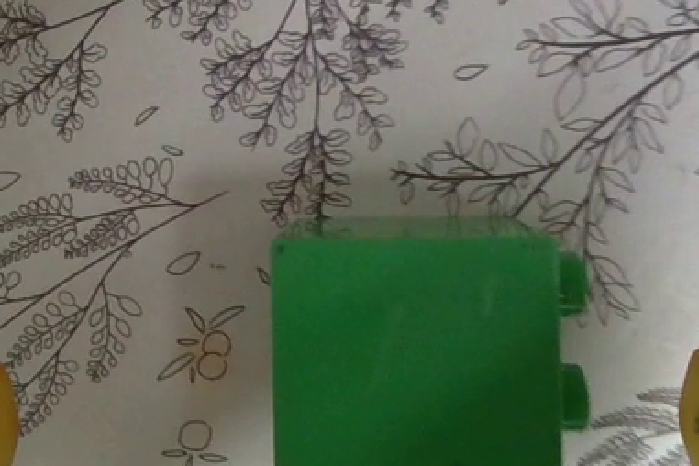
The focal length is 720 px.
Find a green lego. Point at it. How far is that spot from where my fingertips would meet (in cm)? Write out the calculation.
Where the fingertips would meet: pixel (346, 391), depth ≈ 9.4 cm
Green lego: pixel (419, 366), depth ≈ 9.4 cm
Forward = object depth − fingertip depth = 9.4 − 9.4 = 0.0 cm
Right of the fingertips ≈ 1.0 cm
Down from the fingertips ≈ -0.3 cm
Total distance = √(forward² + right² + down²) = √(0.0² + 1.0² + (-0.3)²) = 1.0 cm
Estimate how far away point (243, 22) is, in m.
0.13
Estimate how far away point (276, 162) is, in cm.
12.8
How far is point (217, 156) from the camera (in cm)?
12.8
